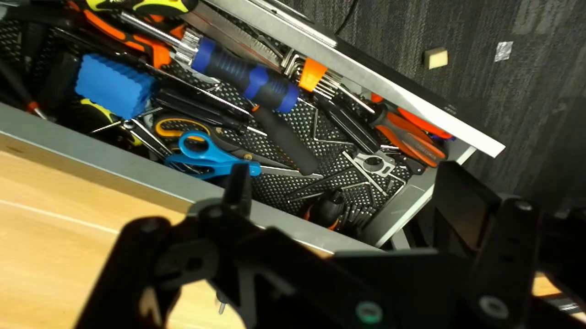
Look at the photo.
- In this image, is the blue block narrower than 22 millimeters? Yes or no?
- No
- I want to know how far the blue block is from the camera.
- Approximately 344 millimeters
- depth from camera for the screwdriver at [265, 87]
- Approximately 343 millimeters
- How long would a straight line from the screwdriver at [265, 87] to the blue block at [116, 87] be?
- Approximately 153 millimeters
